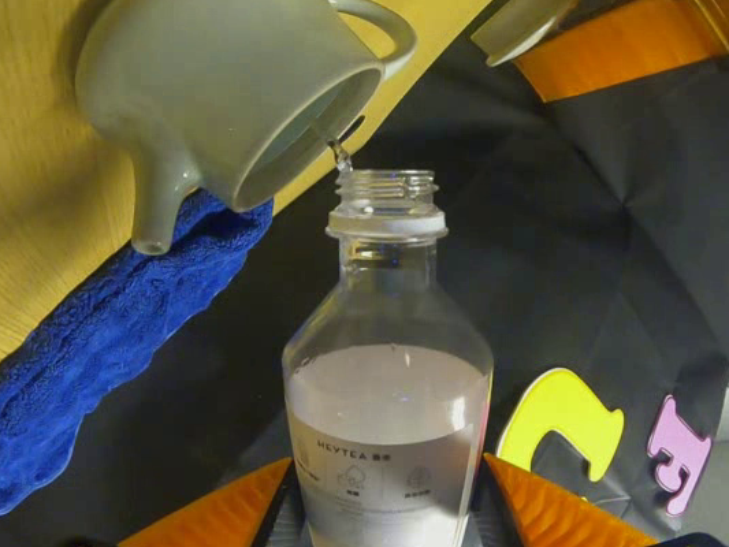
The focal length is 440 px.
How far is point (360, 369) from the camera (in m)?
0.102
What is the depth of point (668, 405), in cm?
83.2
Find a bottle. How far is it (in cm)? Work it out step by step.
Position in the image: (385, 353)
Endpoints: (286, 390), (488, 390)
Span in the image = 488 − 286 = 202 px
True span ≈ 5.2 cm
Depth = focal length × true span / span in the image = 440 × 5.2 / 202 = 11.3 cm
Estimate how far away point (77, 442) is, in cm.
36.6
